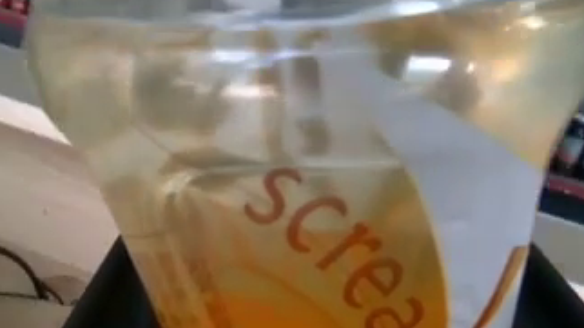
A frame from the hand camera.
Please report the distance between the lens and the surface at [583, 136]. [centimetres] Reply in plain English. -> In this image, the depth of the surface at [583, 136] is roughly 178 centimetres.
Please report the distance between the lens and the surface at [87, 256]. [centimetres] Reply in plain English. -> In this image, the depth of the surface at [87, 256] is roughly 53 centimetres.
Please report the distance between the lens and the surface at [6, 299]. [centimetres] Reply in plain English. -> In this image, the depth of the surface at [6, 299] is roughly 46 centimetres.
Please report the distance between the lens and the surface at [579, 194]. [centimetres] Reply in plain English. -> In this image, the depth of the surface at [579, 194] is roughly 183 centimetres.
Please report the distance between the lens and the surface at [574, 167]. [centimetres] Reply in plain English. -> In this image, the depth of the surface at [574, 167] is roughly 182 centimetres.
